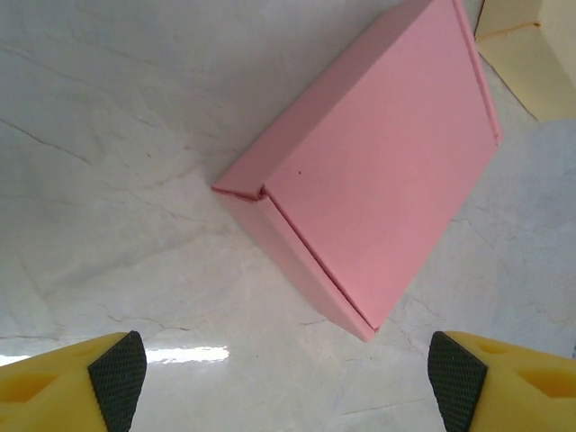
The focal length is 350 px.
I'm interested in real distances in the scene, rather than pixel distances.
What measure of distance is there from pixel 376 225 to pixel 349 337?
99 millimetres

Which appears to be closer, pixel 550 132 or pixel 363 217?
pixel 363 217

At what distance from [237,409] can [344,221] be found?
0.380 feet

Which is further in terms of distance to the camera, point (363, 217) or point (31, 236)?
point (363, 217)

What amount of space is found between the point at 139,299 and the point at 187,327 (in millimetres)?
27

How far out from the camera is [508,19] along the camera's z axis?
239 mm

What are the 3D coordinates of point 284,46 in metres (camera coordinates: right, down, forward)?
(0.001, -0.082, 0.170)

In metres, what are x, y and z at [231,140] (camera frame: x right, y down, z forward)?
(-0.023, -0.035, 0.161)

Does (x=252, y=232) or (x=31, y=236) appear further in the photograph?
(x=252, y=232)

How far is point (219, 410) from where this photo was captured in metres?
0.18

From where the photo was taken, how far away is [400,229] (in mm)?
172

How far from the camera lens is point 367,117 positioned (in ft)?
0.49

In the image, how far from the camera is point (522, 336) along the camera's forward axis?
0.40 m

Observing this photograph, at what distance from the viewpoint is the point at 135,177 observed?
0.458ft

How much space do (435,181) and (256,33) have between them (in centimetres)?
11.4

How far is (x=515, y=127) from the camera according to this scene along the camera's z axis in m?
0.32

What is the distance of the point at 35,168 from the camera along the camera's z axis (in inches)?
4.74

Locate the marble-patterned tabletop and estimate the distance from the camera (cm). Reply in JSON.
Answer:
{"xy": [108, 135], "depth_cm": 13.2}
